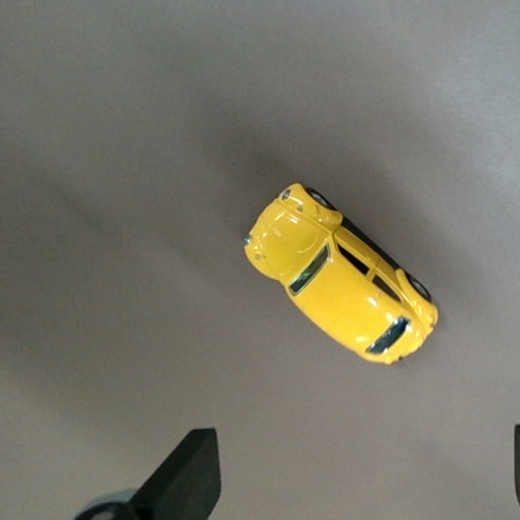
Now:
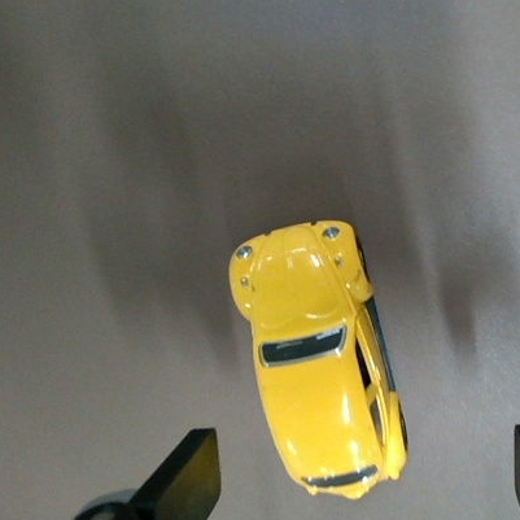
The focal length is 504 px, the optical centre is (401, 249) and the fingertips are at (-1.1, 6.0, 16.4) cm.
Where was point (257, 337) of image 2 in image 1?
[284, 283]
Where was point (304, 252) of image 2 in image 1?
[281, 217]
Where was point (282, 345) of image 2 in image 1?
[299, 278]
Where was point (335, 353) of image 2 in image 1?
[328, 261]
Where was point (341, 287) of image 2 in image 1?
[313, 222]
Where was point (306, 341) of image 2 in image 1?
[309, 267]
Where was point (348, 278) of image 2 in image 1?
[313, 214]
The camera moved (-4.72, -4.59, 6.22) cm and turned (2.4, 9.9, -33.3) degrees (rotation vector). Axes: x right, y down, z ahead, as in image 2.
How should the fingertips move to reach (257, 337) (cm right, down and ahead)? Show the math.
Match in image 1: (284, 283)
Lens distortion: small
With the camera's turn undone = (284, 283) rotated by (-2.4, -9.9, 33.3) degrees = (187, 206)
Parallax in y = 206 - 337 = -131 px
Pixels from centre = 206 - 249 = -43 px
Depth = (focal length · move down - pixels from centre · move ahead) / parallax = (504 · (-4.59) - (-43) · 6.22) / (-131) = (-2313.36 - (-267.46)) / (-131) = -2045.9 / (-131) = 15.6 cm
Right of the camera = (x - centre x) · depth / focal length = (257 - 401) · 15.6 / 504 = -4.5 cm
Down from the camera = (y - centre y) · depth / focal length = (337 - 249) · 15.6 / 504 = 2.7 cm
Offset = (right, down, depth) - fingertips = (-4.5, 2.7, 15.6) - (-1.1, 6.0, 16.4) = (-3.4, -3.3, -0.8) cm
Would the fingertips close on that exact spot? no
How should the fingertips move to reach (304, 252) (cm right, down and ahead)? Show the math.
Match in image 1: (281, 217)
Lens distortion: small
With the camera's turn undone = (281, 217) rotated by (-2.4, -9.9, 33.3) degrees = (224, 147)
Parallax in y = 147 - 252 = -105 px
Pixels from centre = 147 - 249 = -102 px
Depth = (focal length · move down - pixels from centre · move ahead) / parallax = (504 · (-4.59) - (-102) · 6.22) / (-105) = (-2313.36 - (-634.44)) / (-105) = -1678.92 / (-105) = 16.0 cm
Right of the camera = (x - centre x) · depth / focal length = (304 - 401) · 16.0 / 504 = -3.1 cm
Down from the camera = (y - centre y) · depth / focal length = (252 - 249) · 16.0 / 504 = 0.1 cm
Offset = (right, down, depth) - fingertips = (-3.1, 0.1, 16.0) - (-1.1, 6.0, 16.4) = (-2.0, -5.9, -0.4) cm
Would the fingertips close on that exact spot? no
